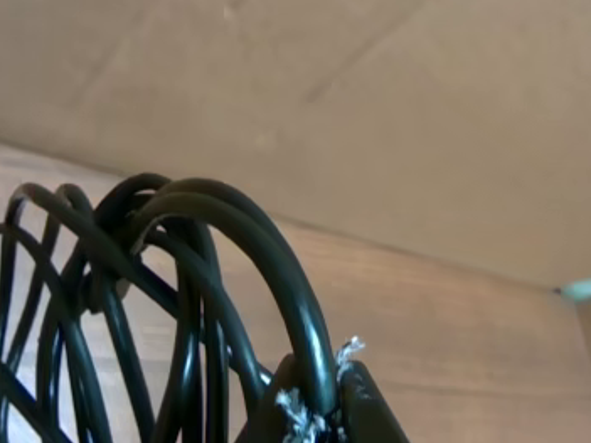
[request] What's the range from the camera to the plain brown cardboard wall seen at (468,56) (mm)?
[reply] 390 millimeters
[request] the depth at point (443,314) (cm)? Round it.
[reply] 72 centimeters
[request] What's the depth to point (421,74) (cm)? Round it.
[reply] 41 centimeters
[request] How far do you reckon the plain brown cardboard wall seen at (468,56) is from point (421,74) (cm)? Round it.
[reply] 4 centimeters
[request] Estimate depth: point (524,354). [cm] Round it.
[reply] 80 centimeters
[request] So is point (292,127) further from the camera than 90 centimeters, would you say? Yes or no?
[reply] no
